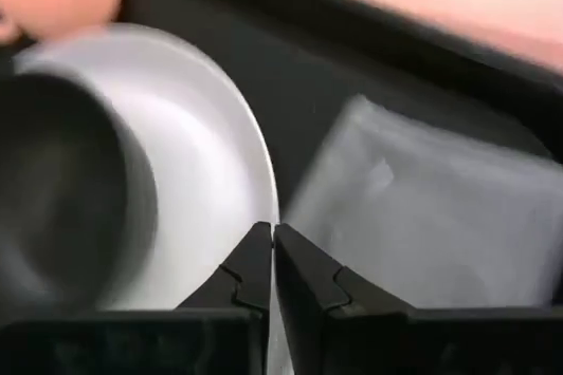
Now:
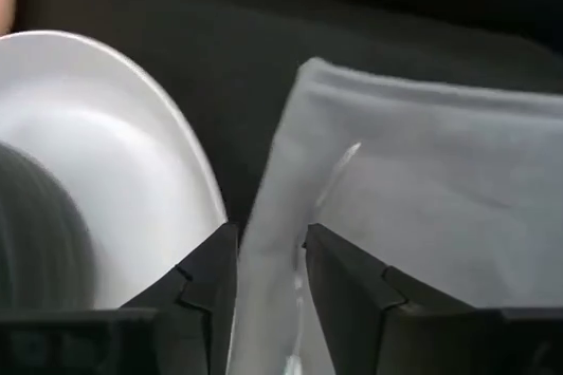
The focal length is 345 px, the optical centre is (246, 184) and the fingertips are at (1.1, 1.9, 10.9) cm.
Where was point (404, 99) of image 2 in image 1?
[428, 146]
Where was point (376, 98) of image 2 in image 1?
[407, 142]
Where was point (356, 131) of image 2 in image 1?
[389, 163]
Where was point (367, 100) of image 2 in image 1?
[401, 143]
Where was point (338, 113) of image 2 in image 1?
[377, 148]
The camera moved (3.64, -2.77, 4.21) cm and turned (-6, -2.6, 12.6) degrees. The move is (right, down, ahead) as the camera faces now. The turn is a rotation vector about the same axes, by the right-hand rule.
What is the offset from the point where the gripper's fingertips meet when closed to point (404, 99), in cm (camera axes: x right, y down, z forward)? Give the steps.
Same point in image 1: (428, 146)
Lens distortion: small
Without the rotation = (428, 146) rotated by (6, 2.6, -12.6) degrees = (436, 65)
Disparity in y = 65 - 99 = -34 px
Pixels from centre = 65 - 184 = -119 px
Depth = (focal length * move down - pixels from centre * move ahead) / disparity = (345 * (-2.77) - (-119) * 4.21) / (-34) = (-955.65 - (-500.99)) / (-34) = -454.66 / (-34) = 13.4 cm
Right of the camera = (x - centre x) * depth / focal length = (404 - 246) * 13.4 / 345 = 6.1 cm
Down from the camera = (y - centre y) * depth / focal length = (99 - 184) * 13.4 / 345 = -3.3 cm
From the fingertips = (right, down, depth) - fingertips = (6.1, -3.3, 13.4) - (1.1, 1.9, 10.9) = (5.0, -5.2, 2.5) cm
Between the fingers? no
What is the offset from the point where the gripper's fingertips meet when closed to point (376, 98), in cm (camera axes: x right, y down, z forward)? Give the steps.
Same point in image 1: (407, 142)
Lens distortion: small
Without the rotation = (407, 142) rotated by (6, 2.6, -12.6) degrees = (413, 66)
Disparity in x = 413 - 376 = 37 px
Pixels from centre = 413 - 246 = 167 px
Depth = (focal length * move right - pixels from centre * move ahead) / disparity = (345 * 3.64 - 167 * 4.21) / 37 = (1255.8 - 703.07) / 37 = 552.73 / 37 = 14.9 cm
Right of the camera = (x - centre x) * depth / focal length = (376 - 246) * 14.9 / 345 = 5.6 cm
Down from the camera = (y - centre y) * depth / focal length = (98 - 184) * 14.9 / 345 = -3.7 cm
From the fingertips = (right, down, depth) - fingertips = (5.6, -3.7, 14.9) - (1.1, 1.9, 10.9) = (4.5, -5.6, 4.0) cm
Between the fingers? no
